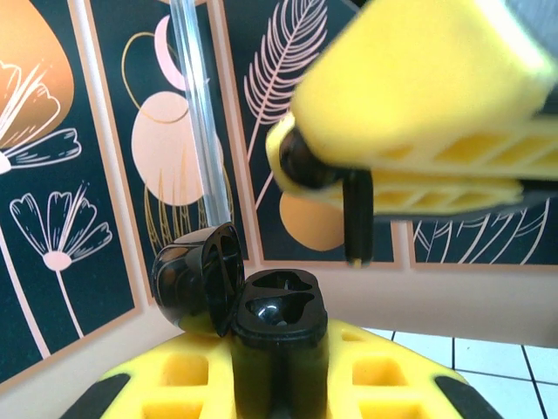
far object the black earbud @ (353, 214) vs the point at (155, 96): the point at (155, 96)
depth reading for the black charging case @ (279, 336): 62 mm
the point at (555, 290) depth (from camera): 585 mm
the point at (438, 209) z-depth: 97 mm
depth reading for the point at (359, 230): 70 mm
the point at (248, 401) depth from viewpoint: 66 mm
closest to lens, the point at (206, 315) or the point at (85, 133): the point at (206, 315)
